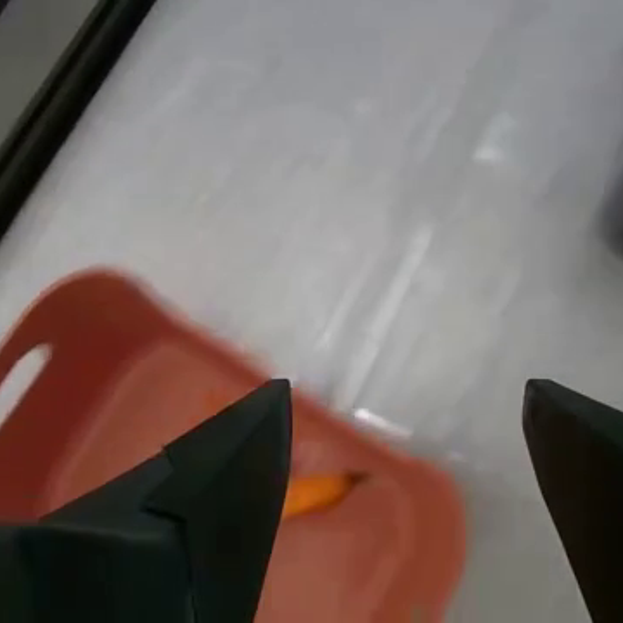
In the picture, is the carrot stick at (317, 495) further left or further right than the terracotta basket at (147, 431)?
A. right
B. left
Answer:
A
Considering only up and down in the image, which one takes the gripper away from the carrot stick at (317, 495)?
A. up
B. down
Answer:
A
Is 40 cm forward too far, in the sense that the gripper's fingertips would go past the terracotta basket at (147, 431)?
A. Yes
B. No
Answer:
A
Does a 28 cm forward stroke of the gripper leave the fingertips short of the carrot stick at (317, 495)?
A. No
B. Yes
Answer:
A
